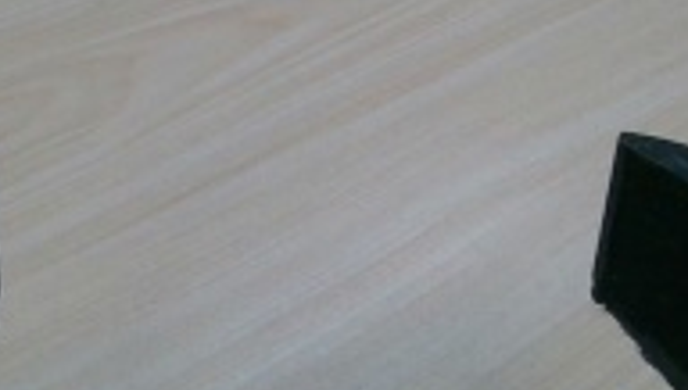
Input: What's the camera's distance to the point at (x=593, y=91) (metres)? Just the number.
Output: 0.256
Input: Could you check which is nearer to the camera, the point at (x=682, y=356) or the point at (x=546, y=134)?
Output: point at (x=682, y=356)
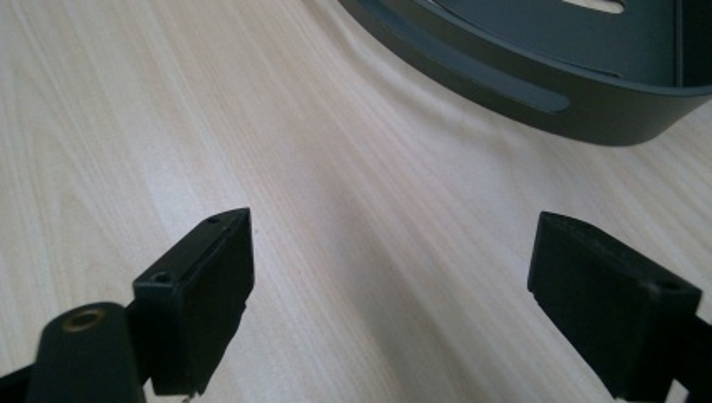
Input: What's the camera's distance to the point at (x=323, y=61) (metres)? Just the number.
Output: 0.177
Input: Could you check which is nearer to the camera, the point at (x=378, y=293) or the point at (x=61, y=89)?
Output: point at (x=378, y=293)
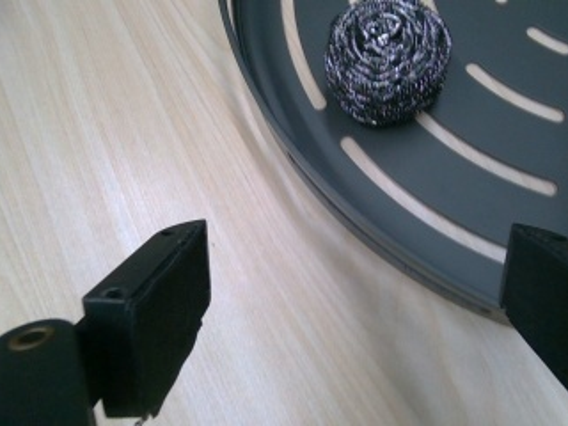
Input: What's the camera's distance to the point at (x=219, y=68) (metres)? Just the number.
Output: 0.225
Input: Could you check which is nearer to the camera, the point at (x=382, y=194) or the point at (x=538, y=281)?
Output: point at (x=538, y=281)
